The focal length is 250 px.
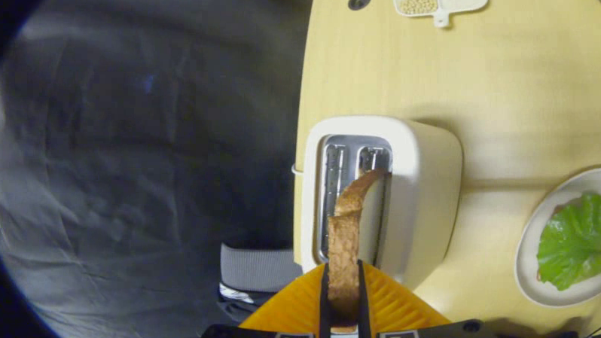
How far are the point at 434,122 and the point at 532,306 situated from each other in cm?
35.4

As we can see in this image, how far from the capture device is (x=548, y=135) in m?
0.178

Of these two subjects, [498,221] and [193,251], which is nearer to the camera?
[498,221]

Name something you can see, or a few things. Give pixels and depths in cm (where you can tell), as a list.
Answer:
- plate (529, 264): 18.1 cm
- leafy greens (583, 239)
- toaster (420, 193): 16.8 cm

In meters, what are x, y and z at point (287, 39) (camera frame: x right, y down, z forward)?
(-0.055, -0.413, 0.605)

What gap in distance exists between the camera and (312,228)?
0.252 metres

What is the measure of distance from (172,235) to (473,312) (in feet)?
2.465

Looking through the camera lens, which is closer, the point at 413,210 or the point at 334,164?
the point at 413,210

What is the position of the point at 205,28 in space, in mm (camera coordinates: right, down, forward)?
(-260, -396, 489)

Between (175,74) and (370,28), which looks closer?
(370,28)

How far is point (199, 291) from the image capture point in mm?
749

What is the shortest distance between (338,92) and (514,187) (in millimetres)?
346

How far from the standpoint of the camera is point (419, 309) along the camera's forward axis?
7.9 cm

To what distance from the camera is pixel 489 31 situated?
213 mm

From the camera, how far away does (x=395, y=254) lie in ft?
0.580

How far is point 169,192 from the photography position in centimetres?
60.4

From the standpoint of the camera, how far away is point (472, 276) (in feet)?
0.836

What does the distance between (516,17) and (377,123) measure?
30.2 centimetres
